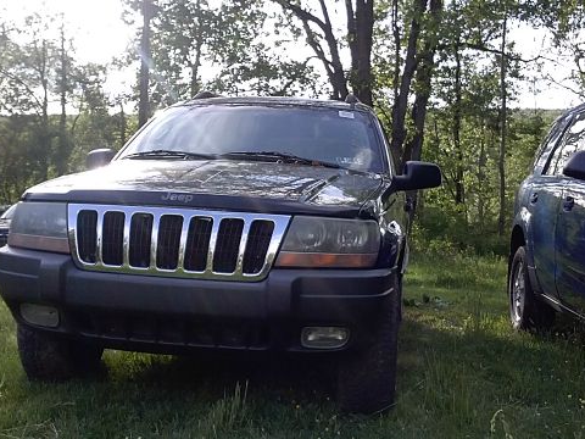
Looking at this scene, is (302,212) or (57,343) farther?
(57,343)

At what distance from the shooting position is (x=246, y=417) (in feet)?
10.7

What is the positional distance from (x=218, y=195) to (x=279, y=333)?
0.64m

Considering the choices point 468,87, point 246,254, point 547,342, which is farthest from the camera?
point 468,87

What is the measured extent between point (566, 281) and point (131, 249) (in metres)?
2.80

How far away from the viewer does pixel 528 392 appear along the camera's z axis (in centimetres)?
391

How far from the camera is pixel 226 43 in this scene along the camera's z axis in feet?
60.3

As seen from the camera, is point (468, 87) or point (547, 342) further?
point (468, 87)

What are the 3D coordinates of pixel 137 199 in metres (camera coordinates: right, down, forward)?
(-0.68, -0.09, 3.08)

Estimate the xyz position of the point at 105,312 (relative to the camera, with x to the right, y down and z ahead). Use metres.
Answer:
(-0.81, 0.40, 3.02)

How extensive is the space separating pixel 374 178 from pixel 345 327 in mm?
1200

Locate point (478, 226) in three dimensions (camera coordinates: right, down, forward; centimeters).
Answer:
(607, 22, 2350)

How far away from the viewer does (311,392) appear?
377 centimetres

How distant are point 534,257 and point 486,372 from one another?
1.23 meters

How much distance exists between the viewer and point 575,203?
436 cm

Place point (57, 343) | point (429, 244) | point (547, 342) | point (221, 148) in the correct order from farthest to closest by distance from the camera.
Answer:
point (429, 244) → point (547, 342) → point (221, 148) → point (57, 343)

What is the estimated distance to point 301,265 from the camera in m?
2.97

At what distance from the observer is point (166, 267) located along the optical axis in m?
2.99

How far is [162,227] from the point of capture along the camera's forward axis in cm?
302

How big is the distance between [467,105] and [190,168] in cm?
2157

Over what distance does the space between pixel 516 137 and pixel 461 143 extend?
4302 millimetres

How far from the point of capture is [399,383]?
4.01m

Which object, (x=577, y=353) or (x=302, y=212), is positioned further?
(x=577, y=353)
